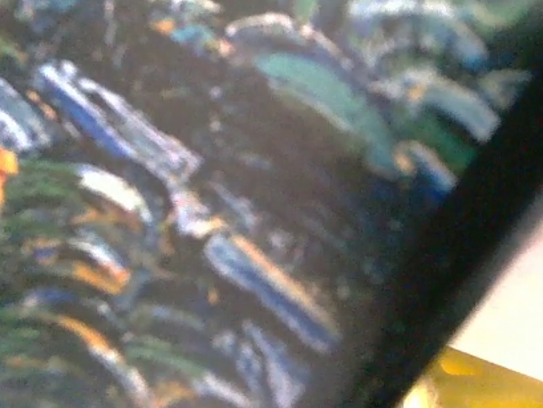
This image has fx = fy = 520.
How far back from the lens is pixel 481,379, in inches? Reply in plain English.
The camera sees pixel 481,379 at a depth of 2.9 in.
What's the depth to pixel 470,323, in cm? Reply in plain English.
Pixel 470,323 lies at roughly 10.2 cm from the camera.
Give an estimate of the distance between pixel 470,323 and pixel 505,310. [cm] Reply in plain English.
As the crow flies, pixel 470,323 to pixel 505,310 is 0.7 cm.
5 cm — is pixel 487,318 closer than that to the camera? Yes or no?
no
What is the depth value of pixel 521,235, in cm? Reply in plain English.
Seen from the camera, pixel 521,235 lies at a depth of 9.7 cm.
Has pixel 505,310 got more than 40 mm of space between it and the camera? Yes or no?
yes
